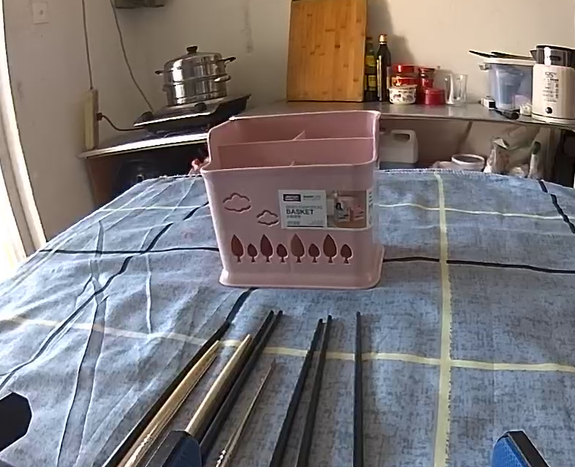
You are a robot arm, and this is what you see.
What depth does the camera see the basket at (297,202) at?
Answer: Approx. 0.371 m.
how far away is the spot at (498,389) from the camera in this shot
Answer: Approx. 0.242 m.
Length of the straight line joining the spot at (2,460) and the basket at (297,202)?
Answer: Approx. 0.298 m.
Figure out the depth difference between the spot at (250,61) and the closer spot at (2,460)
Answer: Approx. 1.608 m.
